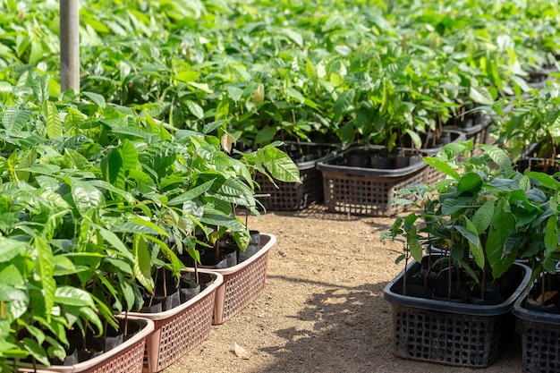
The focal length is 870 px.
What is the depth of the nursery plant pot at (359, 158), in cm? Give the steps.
Endpoints: (346, 158), (369, 158)
Physical size ≈ 14.5 cm
Size in the image = 369 − 346 = 23 px
Depth = focal length × physical size / size in the image = 870 × 14.5 / 23 = 548.5 cm
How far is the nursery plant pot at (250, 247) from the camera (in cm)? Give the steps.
Endpoints: (258, 231), (239, 262)
Physical size ≈ 16.0 cm
Size in the image = √((258 − 239)² + (262 − 231)²) = 36 px
Depth = focal length × physical size / size in the image = 870 × 16.0 / 36 = 386.7 cm
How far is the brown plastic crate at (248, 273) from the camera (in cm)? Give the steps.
Endpoints: (274, 235), (213, 324)
Physical size ≈ 46.3 cm
Size in the image = √((274 − 213)² + (324 − 235)²) = 108 px
Depth = focal length × physical size / size in the image = 870 × 46.3 / 108 = 373.0 cm
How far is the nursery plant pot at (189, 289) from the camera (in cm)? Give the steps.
Endpoints: (186, 271), (186, 302)
Physical size ≈ 11.9 cm
Size in the image = 302 − 271 = 31 px
Depth = focal length × physical size / size in the image = 870 × 11.9 / 31 = 334.0 cm
